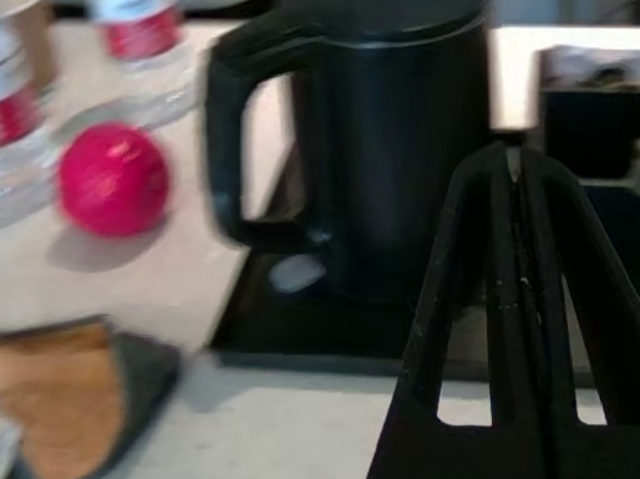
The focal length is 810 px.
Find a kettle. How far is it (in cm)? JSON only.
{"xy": [394, 121], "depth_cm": 43.6}
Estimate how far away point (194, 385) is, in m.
0.471
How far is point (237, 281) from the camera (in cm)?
51.4
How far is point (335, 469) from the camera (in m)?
0.426
